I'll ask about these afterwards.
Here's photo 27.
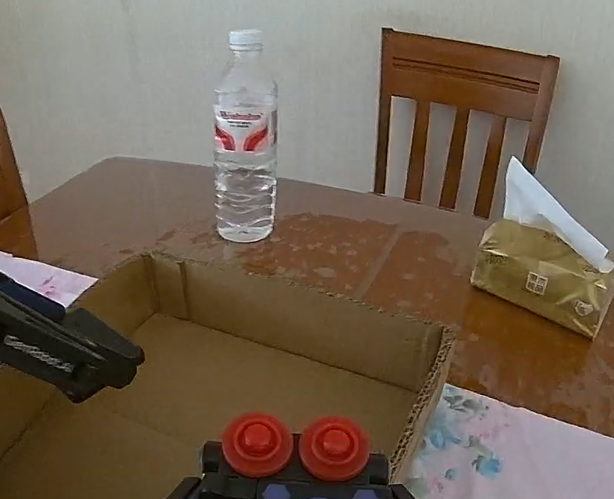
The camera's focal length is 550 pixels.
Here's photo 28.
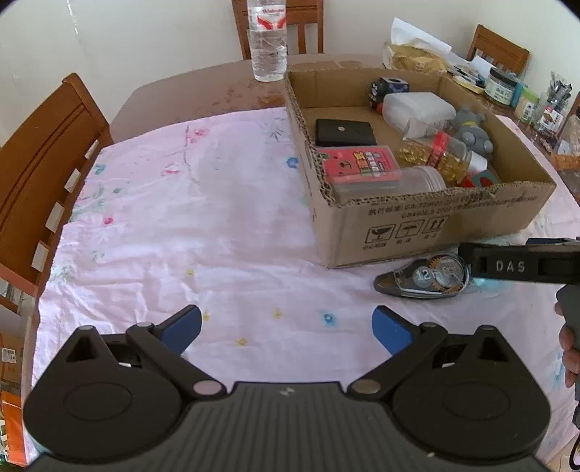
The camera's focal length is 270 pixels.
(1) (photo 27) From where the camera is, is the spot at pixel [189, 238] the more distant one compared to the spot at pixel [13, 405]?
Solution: yes
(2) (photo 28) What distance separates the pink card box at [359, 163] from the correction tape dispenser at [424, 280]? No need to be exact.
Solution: roughly 12 cm
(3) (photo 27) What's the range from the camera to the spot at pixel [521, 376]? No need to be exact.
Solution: roughly 41 cm
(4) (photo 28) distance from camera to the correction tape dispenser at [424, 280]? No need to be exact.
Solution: roughly 19 cm
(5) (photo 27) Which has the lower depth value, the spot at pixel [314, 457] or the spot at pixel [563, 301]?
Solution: the spot at pixel [314, 457]
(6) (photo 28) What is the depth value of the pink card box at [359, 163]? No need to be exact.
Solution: roughly 24 cm
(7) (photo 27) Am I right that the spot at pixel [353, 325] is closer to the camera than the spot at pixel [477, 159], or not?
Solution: yes
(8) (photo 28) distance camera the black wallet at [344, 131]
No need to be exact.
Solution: roughly 28 cm
